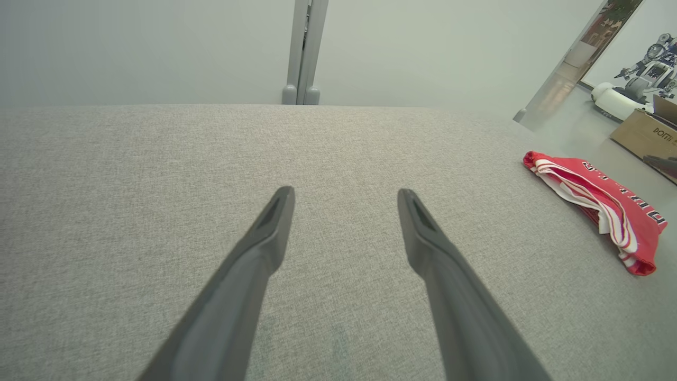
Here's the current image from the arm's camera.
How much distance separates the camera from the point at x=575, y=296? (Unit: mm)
245 millimetres

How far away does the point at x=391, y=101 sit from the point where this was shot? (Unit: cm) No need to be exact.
87 centimetres

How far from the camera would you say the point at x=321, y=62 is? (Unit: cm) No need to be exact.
69 centimetres

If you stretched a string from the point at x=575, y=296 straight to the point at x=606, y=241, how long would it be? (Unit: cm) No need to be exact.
15 centimetres

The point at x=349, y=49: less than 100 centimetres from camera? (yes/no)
yes

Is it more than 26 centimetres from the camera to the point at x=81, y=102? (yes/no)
yes

